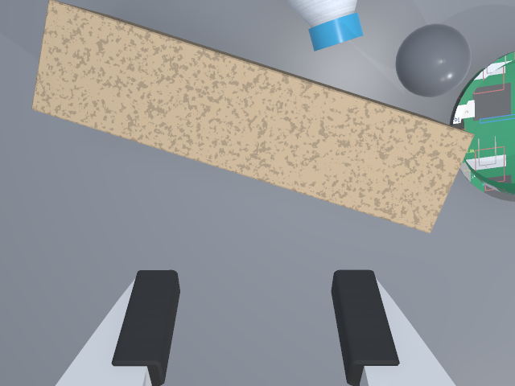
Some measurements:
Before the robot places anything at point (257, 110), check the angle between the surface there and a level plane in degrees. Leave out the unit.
0
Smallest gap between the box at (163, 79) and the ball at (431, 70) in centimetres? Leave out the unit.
1.1
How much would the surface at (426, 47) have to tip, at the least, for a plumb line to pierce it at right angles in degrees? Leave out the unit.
36
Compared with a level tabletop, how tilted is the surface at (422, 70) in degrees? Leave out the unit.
35
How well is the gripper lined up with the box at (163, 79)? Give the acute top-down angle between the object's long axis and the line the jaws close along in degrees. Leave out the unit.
17
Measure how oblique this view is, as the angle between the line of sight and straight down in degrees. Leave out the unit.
16
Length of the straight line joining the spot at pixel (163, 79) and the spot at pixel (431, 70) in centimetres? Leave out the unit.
15.0
